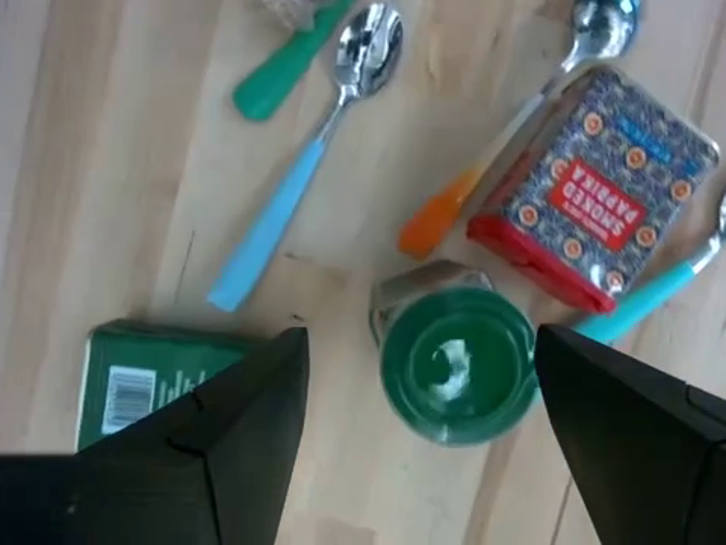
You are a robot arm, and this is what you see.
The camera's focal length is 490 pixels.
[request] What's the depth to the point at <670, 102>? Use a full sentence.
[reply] From the viewpoint of this photo, the point at <670, 102> is 9.1 in away.
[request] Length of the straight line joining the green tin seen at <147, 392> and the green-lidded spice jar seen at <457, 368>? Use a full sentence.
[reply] Measured in 3D, the distance from the green tin seen at <147, 392> to the green-lidded spice jar seen at <457, 368> is 5.7 in.
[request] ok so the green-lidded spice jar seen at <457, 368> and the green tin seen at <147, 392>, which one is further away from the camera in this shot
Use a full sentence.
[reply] For the green-lidded spice jar seen at <457, 368> versus the green tin seen at <147, 392>, the deeper object is the green tin.
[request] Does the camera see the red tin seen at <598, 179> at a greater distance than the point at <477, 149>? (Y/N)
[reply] N.
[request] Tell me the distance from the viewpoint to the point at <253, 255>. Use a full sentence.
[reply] Looking through the camera, the point at <253, 255> is about 9.0 in away.
